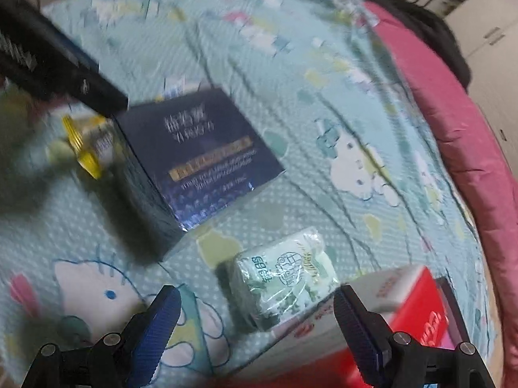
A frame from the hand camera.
### Before I do anything, I need to know how wide the green tissue pack at 284,274 is.
5.3 centimeters

